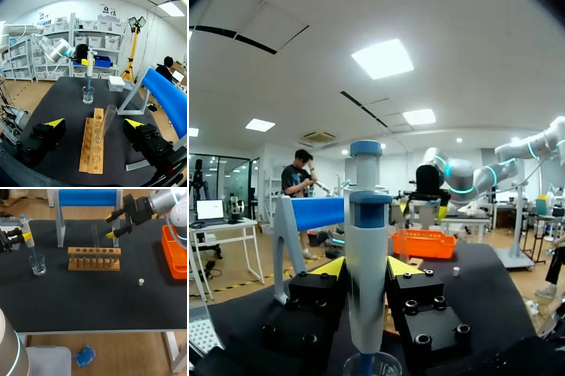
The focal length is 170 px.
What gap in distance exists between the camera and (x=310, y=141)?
4.494m

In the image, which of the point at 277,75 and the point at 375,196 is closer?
the point at 375,196

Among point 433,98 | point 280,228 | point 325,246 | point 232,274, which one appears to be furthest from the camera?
point 325,246

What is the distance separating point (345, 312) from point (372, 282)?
1.108 feet

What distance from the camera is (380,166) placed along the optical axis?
246.68 inches

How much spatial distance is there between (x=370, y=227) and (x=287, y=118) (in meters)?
3.683

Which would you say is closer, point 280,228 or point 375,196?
point 375,196

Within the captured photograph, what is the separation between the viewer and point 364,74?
1.890 m

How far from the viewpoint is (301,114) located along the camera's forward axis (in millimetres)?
2844

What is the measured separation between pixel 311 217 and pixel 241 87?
2733mm

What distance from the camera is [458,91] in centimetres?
212.9

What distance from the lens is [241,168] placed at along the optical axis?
14.172 feet

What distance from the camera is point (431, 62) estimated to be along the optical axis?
1.571 metres

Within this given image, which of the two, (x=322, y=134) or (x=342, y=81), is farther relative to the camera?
(x=322, y=134)

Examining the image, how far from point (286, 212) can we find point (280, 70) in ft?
7.525

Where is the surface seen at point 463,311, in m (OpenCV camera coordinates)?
(0.215, 0.288, 0.275)

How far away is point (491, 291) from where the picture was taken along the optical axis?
32.9 cm

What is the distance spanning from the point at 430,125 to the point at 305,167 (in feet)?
13.369

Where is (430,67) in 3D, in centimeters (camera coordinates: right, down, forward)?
(72.2, -158.1, 168.6)

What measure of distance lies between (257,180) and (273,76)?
390.5cm

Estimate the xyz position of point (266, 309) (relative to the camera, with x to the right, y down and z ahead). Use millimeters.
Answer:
(-259, 287, 249)

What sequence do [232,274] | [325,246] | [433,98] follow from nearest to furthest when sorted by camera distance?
[232,274] → [433,98] → [325,246]

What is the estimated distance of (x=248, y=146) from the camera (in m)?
4.111
